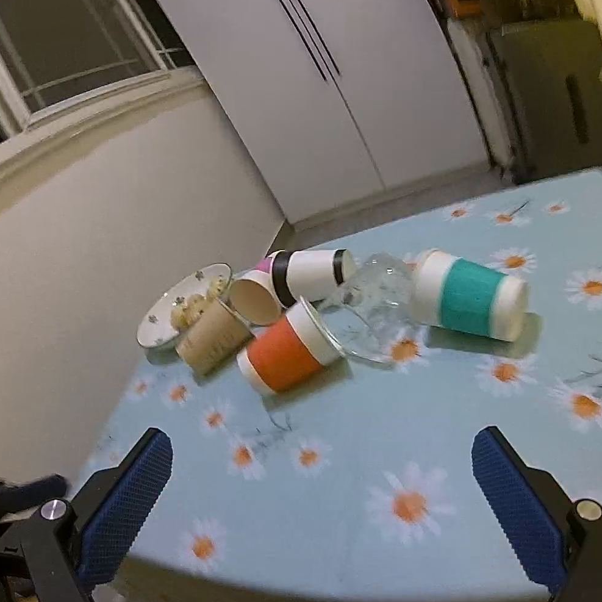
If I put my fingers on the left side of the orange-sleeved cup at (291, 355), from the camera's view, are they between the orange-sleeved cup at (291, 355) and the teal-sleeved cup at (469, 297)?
no

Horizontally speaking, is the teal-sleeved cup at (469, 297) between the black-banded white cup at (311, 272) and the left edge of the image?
no

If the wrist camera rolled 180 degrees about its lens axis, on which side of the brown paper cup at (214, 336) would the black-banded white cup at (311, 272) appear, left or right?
left

